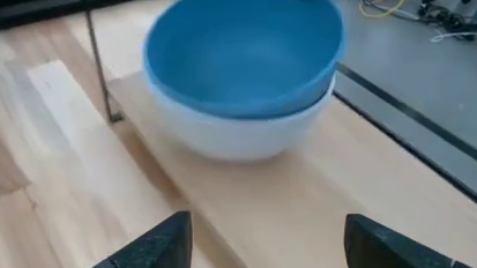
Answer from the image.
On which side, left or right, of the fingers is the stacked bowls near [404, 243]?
right
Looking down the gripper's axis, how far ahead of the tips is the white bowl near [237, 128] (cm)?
16.5 centimetres
